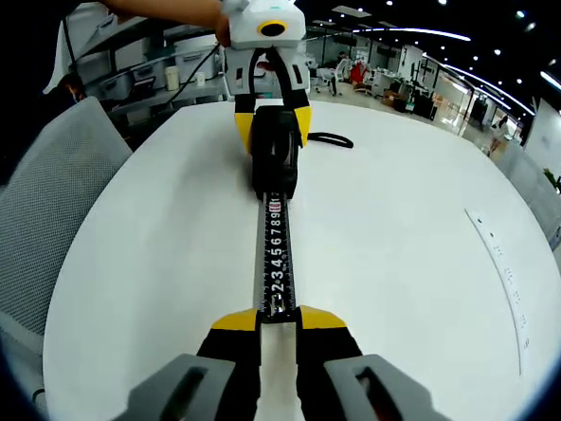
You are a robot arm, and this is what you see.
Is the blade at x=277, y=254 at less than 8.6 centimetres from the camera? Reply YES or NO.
NO.
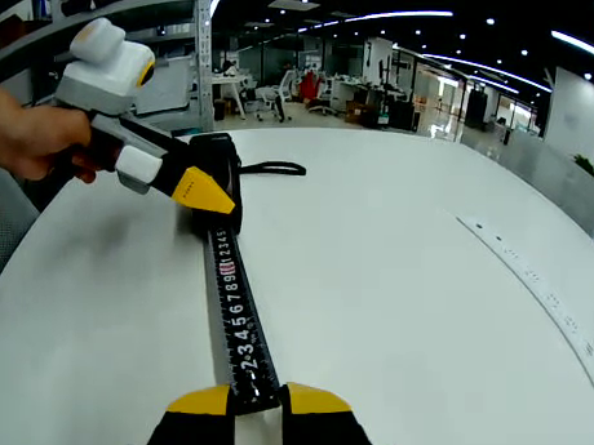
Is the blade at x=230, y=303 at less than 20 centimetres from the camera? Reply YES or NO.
YES.
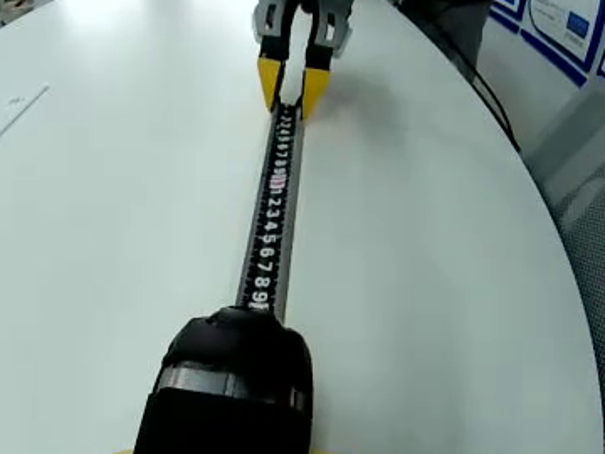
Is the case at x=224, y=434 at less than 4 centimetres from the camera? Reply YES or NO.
NO.
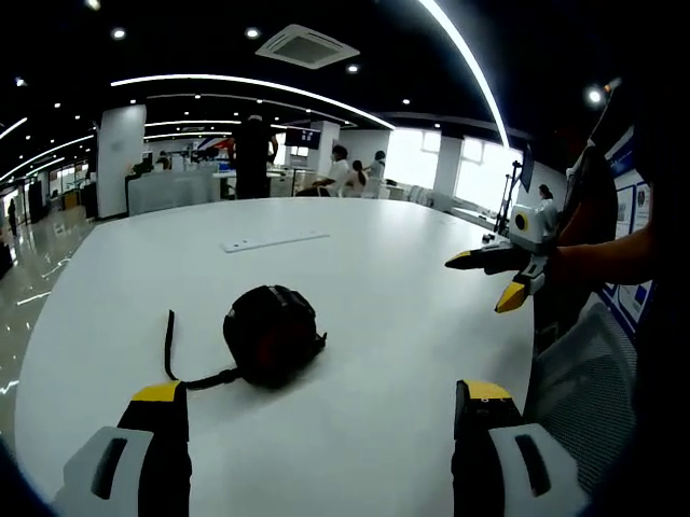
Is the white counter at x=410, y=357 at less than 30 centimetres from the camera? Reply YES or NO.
YES.
